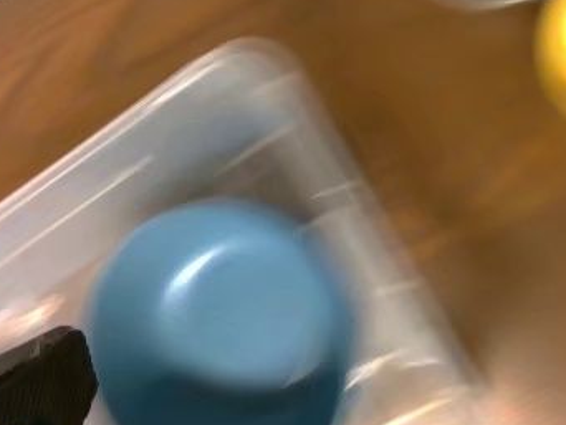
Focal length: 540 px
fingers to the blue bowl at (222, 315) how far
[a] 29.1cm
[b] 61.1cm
a
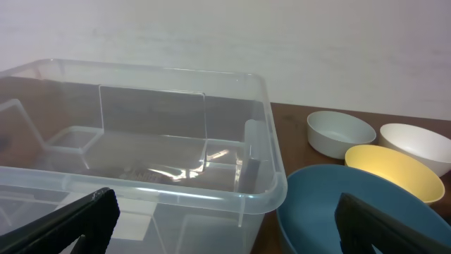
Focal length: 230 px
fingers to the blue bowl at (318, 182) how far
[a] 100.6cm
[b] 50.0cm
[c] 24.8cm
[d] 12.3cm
c
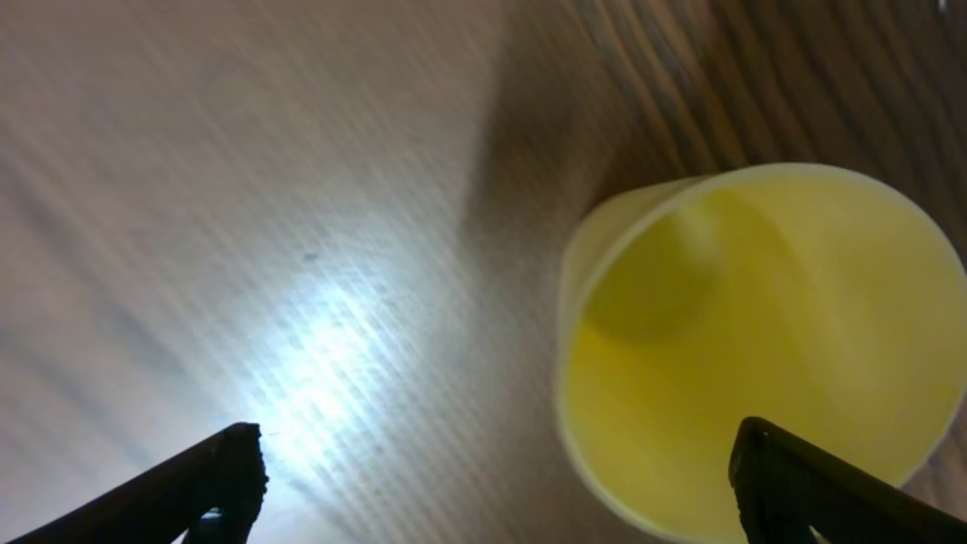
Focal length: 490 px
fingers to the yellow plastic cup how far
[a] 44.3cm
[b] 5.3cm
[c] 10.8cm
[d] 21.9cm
c
